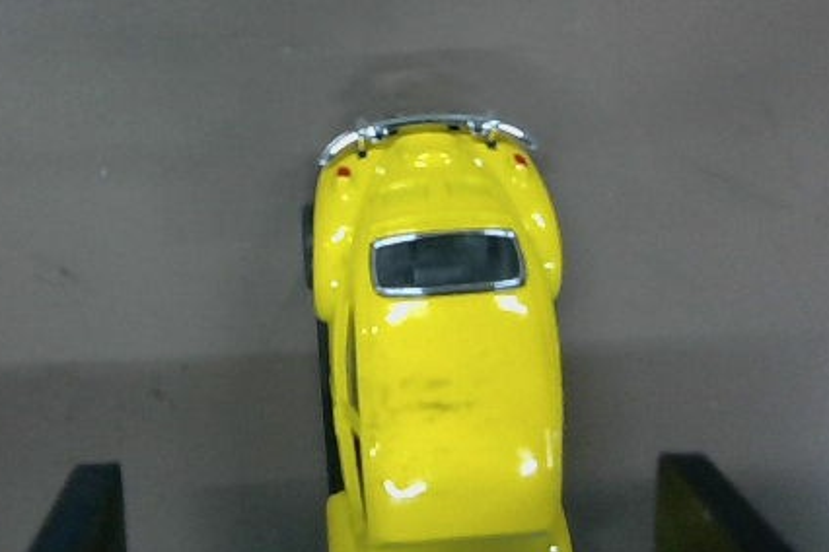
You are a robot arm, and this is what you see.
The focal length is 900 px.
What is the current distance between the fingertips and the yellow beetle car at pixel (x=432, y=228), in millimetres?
47

